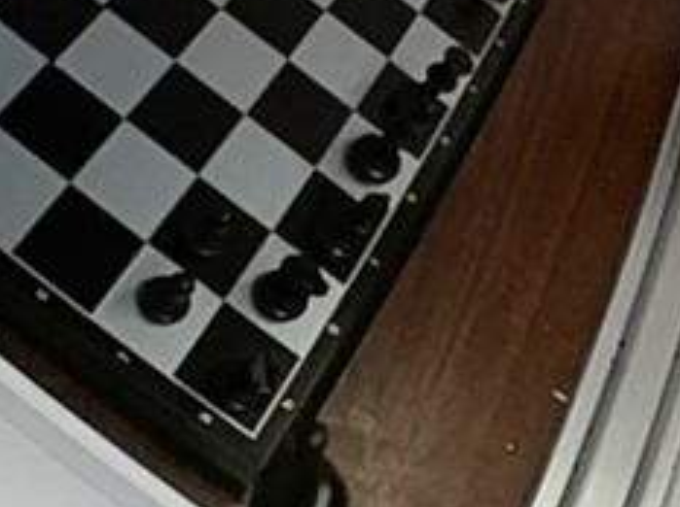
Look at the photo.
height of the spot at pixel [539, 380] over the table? 0.0 cm.
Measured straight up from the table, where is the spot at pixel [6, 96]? 1.5 cm.
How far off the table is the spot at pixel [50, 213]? 1.5 cm.
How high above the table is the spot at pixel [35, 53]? 1.6 cm.
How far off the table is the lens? 30.5 cm.
